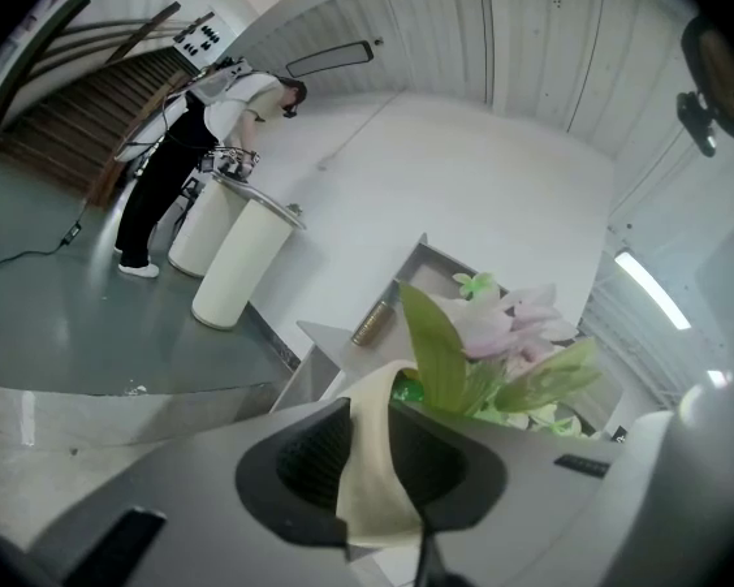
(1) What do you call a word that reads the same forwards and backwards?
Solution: A word that reads the same in both directions is called a palindrome.
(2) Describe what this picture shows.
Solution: A black gripper holds a pale strip near pink flowers with green leaves, while a person leans over a stand with pale cylindrical legs in the background of a white-walled room.
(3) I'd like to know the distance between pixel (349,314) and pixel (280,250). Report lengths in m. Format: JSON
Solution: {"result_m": 0.756}
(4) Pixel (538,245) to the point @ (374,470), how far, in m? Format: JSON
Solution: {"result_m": 1.216}
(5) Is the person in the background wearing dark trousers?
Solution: Yes, the person's trousers are black.
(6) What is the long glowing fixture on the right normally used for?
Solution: Lighting the room.
